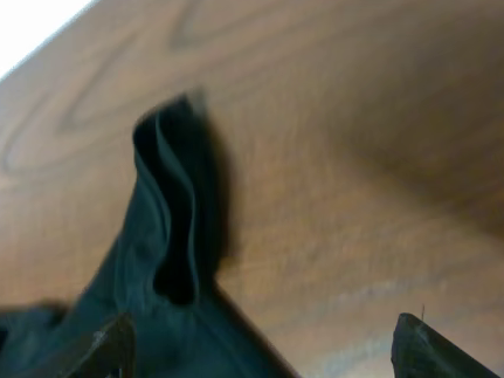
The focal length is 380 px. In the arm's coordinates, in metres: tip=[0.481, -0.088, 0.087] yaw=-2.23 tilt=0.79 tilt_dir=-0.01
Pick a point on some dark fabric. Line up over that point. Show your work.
Dark fabric: at (209, 372)
Where the gripper would land: (371, 308)
Offset right in the image ≈ -0.092 m
Offset up in the image ≈ -0.040 m
Image right, in the arm's axes = (cos(yaw), sin(yaw)) = (cos(-2.23), sin(-2.23)) = (-0.612, -0.790)
Image up, in the arm's axes = (-sin(yaw), cos(yaw)) = (0.790, -0.612)
Move = offset right * image right + offset up * image up = -0.092 * (-0.612, -0.790) + (-0.040) * (0.790, -0.612) = (0.025, 0.097) m
Target = tip + move = (0.481, -0.088) + (0.025, 0.097) = (0.506, 0.009) m
Length of the move = sqrt(0.025^2 + 0.097^2) = 0.100 m
Lined up to begin with (within 0.02 m)? 0.100 >= 0.02, so no
